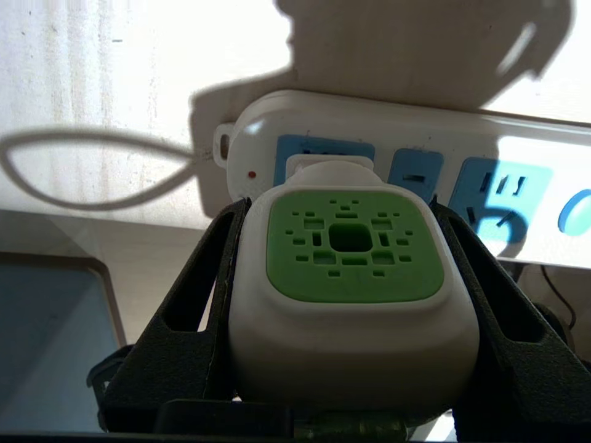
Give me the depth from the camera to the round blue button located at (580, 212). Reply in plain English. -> Close to 15.4 cm.
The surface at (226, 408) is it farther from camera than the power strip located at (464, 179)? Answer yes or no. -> No
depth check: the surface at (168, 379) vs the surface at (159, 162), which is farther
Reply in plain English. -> I think the surface at (159, 162).
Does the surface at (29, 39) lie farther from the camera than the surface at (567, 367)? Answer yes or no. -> Yes
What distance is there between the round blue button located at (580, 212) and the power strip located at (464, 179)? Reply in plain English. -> About 5.1 cm.
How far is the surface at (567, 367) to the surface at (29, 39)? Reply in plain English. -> Best guess: 19.5 cm.
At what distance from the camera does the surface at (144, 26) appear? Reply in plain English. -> Roughly 14.7 cm from the viewpoint.
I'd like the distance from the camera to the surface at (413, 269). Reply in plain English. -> It's roughly 8.1 cm from the lens.
